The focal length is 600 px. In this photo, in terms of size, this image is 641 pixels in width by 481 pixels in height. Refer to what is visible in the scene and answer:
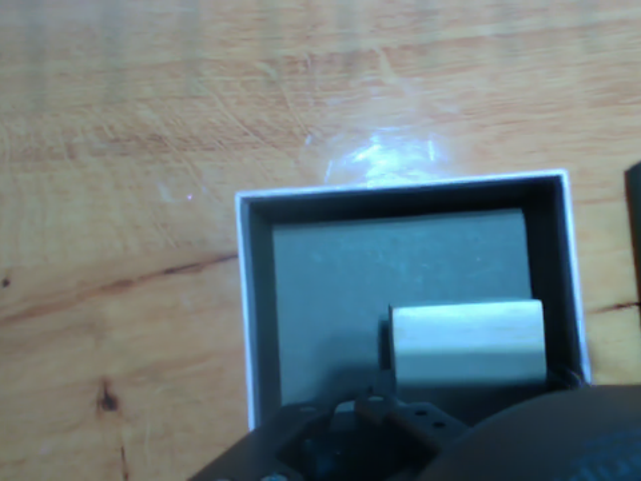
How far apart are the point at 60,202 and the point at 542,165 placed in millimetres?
272

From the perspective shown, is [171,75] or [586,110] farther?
[171,75]

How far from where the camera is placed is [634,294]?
0.322 meters

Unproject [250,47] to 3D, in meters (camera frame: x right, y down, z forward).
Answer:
(-0.040, -0.111, 0.352)

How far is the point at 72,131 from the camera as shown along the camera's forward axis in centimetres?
35.7

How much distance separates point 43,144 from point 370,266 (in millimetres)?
198

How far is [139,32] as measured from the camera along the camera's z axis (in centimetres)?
35.9

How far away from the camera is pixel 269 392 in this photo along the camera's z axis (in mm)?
296

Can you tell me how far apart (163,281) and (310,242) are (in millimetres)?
85

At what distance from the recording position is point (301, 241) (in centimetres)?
33.4

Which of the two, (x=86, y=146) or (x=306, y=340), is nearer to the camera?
(x=306, y=340)

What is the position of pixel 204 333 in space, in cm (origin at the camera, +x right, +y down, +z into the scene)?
(-6.4, 5.1, 34.0)

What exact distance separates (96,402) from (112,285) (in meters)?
0.065

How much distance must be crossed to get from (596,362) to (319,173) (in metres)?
0.185

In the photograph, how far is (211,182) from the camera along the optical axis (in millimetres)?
348

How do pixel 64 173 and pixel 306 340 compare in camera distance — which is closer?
pixel 306 340

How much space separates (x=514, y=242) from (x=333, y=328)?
0.360 ft

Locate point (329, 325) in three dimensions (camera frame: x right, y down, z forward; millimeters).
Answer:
(5, 46, 329)

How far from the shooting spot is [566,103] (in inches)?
13.15

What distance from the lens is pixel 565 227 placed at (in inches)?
10.05

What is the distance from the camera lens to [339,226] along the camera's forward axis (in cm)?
33.3
